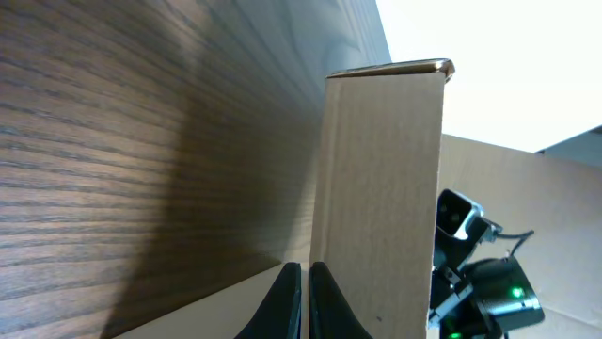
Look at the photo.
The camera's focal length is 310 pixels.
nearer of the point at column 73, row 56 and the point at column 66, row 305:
point at column 73, row 56
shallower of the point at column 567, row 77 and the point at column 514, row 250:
point at column 567, row 77
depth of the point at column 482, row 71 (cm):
49.2
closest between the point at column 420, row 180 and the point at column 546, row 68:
point at column 420, row 180
